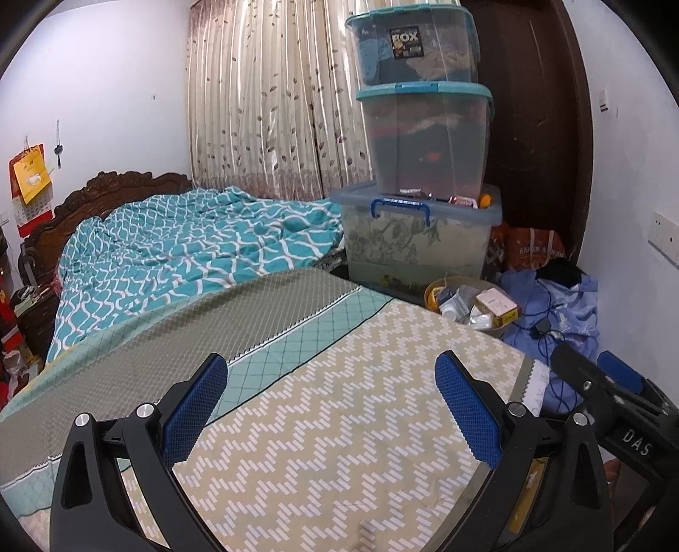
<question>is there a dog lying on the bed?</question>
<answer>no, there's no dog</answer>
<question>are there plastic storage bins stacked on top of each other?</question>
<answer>yes, they're stacked up</answer>
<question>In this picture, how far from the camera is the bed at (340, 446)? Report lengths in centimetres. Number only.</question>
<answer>25.0</answer>
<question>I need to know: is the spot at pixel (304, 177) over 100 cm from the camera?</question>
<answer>Yes</answer>
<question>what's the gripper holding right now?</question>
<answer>it isn't holding anything, the jaws are open and empty.</answer>
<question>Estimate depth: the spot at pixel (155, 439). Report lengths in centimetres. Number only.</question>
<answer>5.4</answer>
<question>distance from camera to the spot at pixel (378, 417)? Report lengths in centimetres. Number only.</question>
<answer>28.2</answer>
